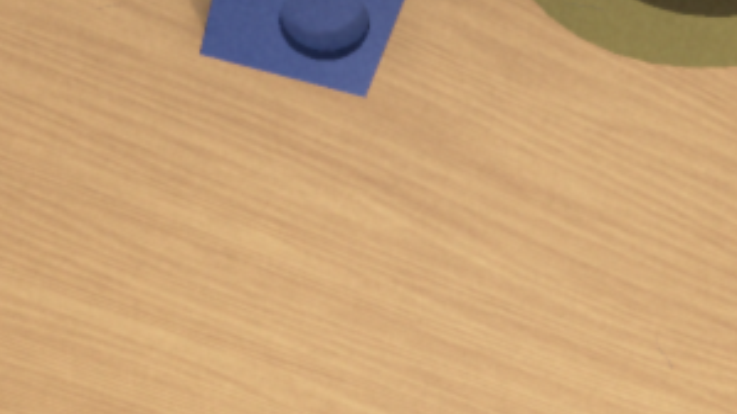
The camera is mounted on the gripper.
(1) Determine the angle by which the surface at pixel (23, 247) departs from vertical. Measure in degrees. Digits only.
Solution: 90
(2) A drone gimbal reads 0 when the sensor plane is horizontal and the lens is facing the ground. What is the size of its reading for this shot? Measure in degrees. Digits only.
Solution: 45
